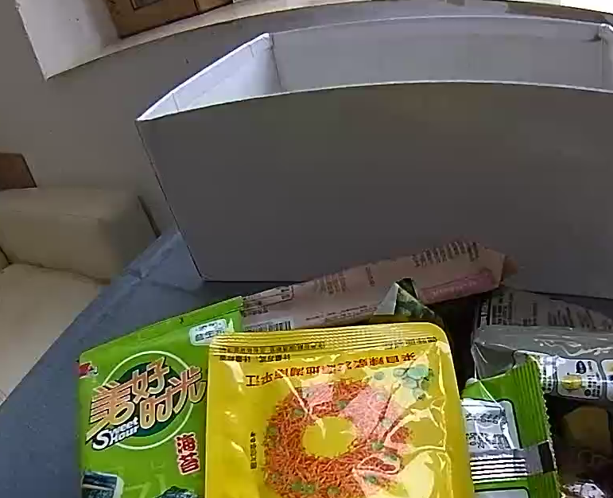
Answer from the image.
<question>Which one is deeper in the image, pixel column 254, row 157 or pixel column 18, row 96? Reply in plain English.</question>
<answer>I'd go with pixel column 18, row 96.</answer>
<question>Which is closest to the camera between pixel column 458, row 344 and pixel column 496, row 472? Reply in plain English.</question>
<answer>Pixel column 496, row 472 sits closer.</answer>
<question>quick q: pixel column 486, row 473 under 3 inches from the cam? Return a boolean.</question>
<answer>false</answer>
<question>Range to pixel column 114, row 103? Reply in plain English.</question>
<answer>I'd estimate 28.7 inches.</answer>
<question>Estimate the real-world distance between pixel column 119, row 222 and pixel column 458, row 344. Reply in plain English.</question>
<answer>Around 29.0 inches, point to point.</answer>
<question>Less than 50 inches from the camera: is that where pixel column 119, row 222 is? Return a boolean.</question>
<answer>true</answer>
